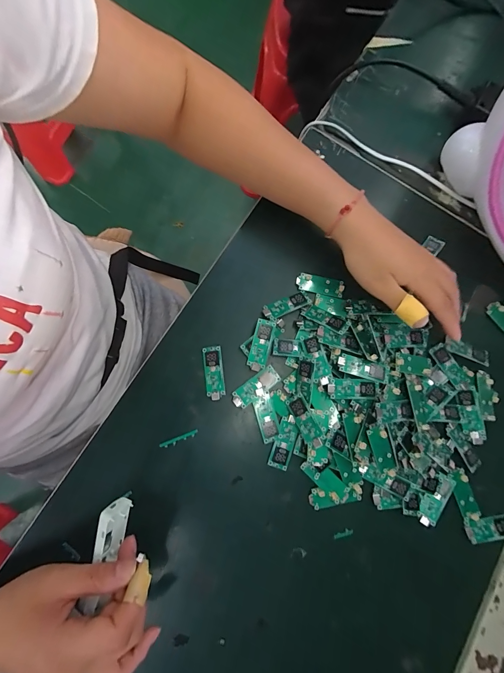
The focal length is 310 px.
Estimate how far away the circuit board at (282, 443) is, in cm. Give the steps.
Opposite edges: (291, 416), (276, 468)
Real span ≈ 5.2 cm
Span in pixels = √((291 − 276)² + (468 − 416)²) = 54 px
Depth = focal length × real span ÷ span in pixels = 310 × 5.2 ÷ 54 = 29.9 cm
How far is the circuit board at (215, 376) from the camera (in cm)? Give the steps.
Opposite edges: (211, 346), (217, 400)
Real span ≈ 5.4 cm
Span in pixels = √((217 − 211)² + (400 − 346)²) = 54 px
Depth = focal length × real span ÷ span in pixels = 310 × 5.4 ÷ 54 = 31.0 cm
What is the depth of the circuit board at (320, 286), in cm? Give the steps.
Opposite edges: (295, 281), (344, 290)
Real span ≈ 5.3 cm
Span in pixels = √((344 − 295)² + (290 − 281)²) = 50 px
Depth = focal length × real span ÷ span in pixels = 310 × 5.3 ÷ 50 = 32.9 cm
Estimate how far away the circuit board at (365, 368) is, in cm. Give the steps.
Opposite edges: (337, 361), (387, 376)
Real span ≈ 5.1 cm
Span in pixels = √((387 − 337)² + (376 − 361)²) = 52 px
Depth = focal length × real span ÷ span in pixels = 310 × 5.1 ÷ 52 = 30.4 cm
